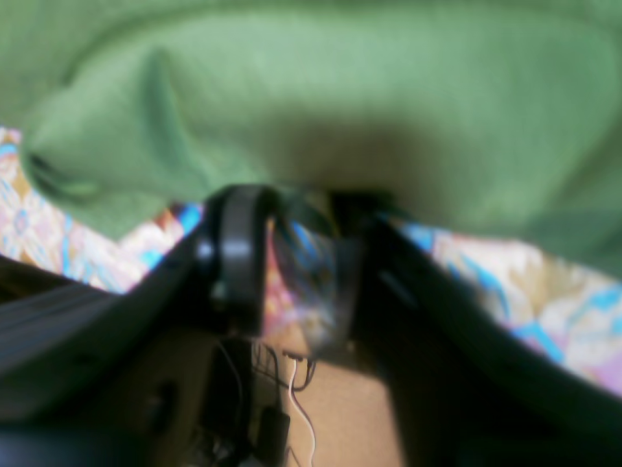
The point at (9, 227) or the point at (472, 332): which one is nearer the camera? Tell me briefly. Answer: Pretty sure it's the point at (472, 332).
The point at (155, 249) or the point at (481, 231): which one is nearer the camera? Tell me briefly. Answer: Pretty sure it's the point at (481, 231).
The point at (510, 261) or the point at (13, 350): which one is nearer the camera? Tell me briefly. Answer: Pretty sure it's the point at (510, 261).
Depth estimate for the point at (536, 243), please. (Unit: centimetres) No need to be exact. Tell me briefly. Answer: That's 9 cm.
The point at (9, 227) is how far from the point at (536, 243) in centimetres? No need to be exact. Tell me briefly. Answer: Close to 26 cm.
What's the as-the-crow-flies distance from the point at (13, 350) to the point at (481, 231) in centimetres? No need to be exact. Tell me briefly. Answer: Roughly 36 cm.
